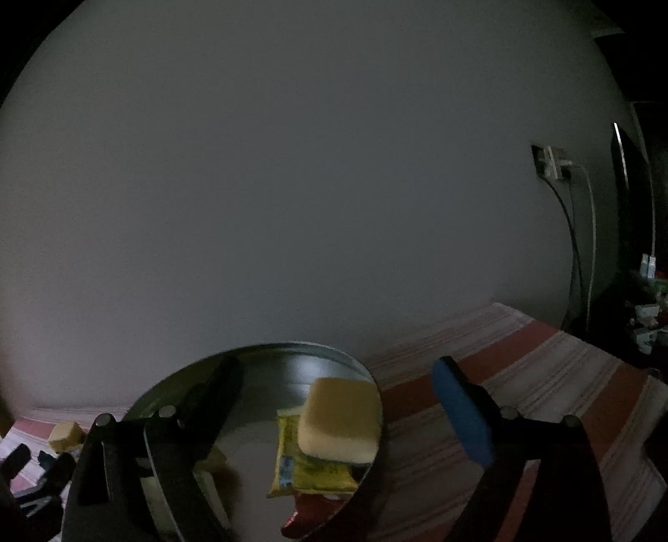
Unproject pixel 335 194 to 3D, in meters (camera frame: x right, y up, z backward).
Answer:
(-0.004, 0.126, -0.336)

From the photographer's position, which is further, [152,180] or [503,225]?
[503,225]

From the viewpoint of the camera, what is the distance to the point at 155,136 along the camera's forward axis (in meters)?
0.259

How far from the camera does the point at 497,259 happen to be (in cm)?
42.7

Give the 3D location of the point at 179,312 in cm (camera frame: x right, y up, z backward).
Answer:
(-24.8, -4.0, -34.3)

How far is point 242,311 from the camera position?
364mm

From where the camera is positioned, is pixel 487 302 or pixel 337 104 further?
pixel 487 302

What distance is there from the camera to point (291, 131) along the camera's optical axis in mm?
301

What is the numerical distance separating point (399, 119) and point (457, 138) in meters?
0.106

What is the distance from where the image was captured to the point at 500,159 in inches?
14.24

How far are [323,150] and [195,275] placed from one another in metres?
0.254

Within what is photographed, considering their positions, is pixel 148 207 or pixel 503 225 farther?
pixel 503 225

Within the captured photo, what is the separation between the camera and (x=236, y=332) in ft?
1.218

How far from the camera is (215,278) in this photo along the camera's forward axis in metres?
0.340

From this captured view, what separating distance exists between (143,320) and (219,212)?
225 millimetres

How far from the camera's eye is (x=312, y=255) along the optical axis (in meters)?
0.358

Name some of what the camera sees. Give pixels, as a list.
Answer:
- metal bowl (267,358)

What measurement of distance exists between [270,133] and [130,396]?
541 mm
